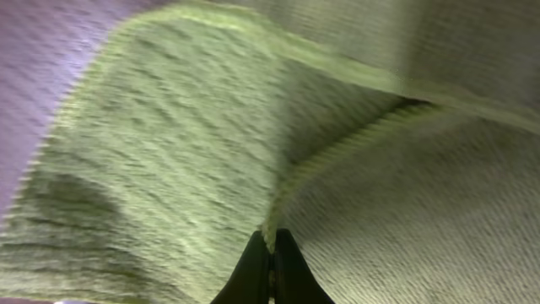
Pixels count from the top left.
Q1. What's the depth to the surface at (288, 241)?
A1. 81 mm

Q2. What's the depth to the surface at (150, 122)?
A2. 81 mm

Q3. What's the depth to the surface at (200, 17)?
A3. 71 mm

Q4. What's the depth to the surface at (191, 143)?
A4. 84 mm

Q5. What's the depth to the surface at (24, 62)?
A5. 76 mm

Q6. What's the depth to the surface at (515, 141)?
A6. 85 mm

